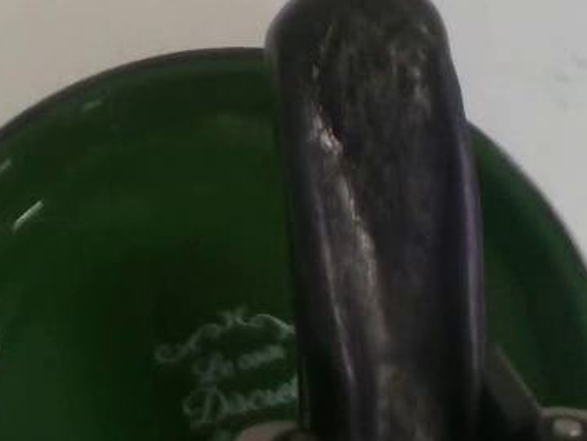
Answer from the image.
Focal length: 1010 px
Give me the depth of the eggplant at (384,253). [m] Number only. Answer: 0.166
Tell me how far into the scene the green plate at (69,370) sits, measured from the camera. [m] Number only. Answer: 0.318
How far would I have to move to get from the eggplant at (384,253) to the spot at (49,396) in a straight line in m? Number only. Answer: 0.182
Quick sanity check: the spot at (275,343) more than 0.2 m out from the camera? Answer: Yes
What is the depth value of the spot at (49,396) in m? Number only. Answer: 0.315
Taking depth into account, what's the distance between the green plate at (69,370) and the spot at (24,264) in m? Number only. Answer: 0.038
